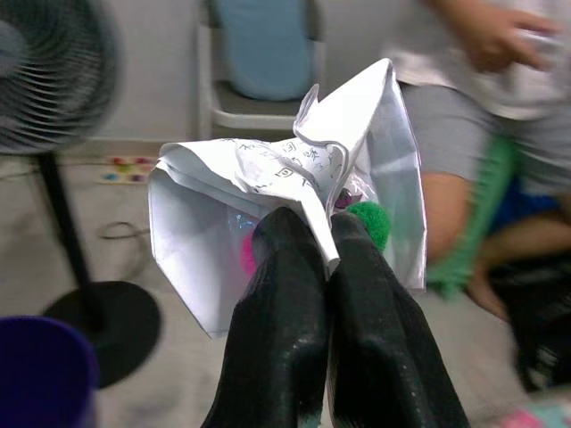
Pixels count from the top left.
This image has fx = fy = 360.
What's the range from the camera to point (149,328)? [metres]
0.896
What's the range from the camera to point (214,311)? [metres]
0.111
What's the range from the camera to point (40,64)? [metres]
0.446
